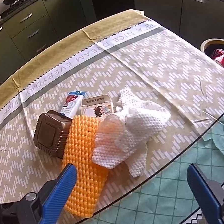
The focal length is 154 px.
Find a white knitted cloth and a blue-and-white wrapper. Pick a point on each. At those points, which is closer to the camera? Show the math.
White knitted cloth: at (130, 131), depth ≈ 18.1 cm
Blue-and-white wrapper: at (72, 104), depth ≈ 24.7 cm
Depths: 18.1 < 24.7
Closer to the camera: white knitted cloth
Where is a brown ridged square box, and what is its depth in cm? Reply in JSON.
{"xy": [51, 134], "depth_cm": 20.4}
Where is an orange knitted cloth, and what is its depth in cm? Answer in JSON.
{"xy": [83, 161], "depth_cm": 18.3}
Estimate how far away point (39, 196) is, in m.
0.073
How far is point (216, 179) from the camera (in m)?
0.192
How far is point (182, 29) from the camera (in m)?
0.754
